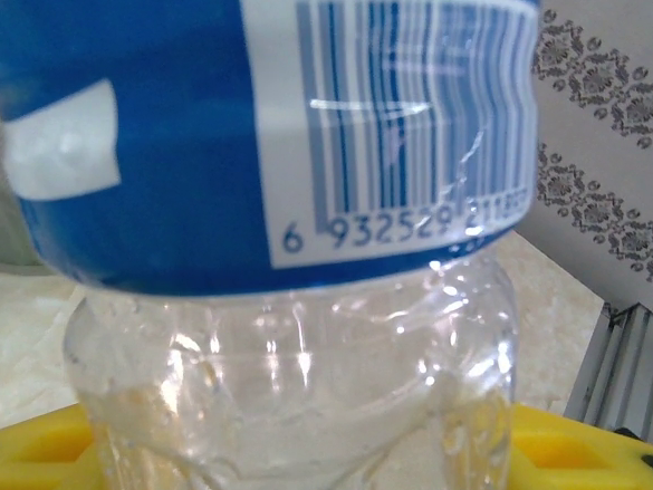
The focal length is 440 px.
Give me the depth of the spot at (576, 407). Maybe 0.508 m.
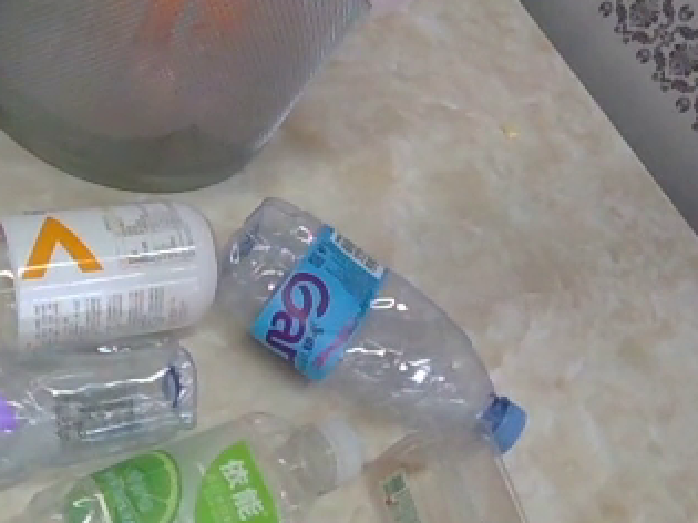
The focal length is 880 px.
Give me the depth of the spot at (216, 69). Maybe 0.436 m.
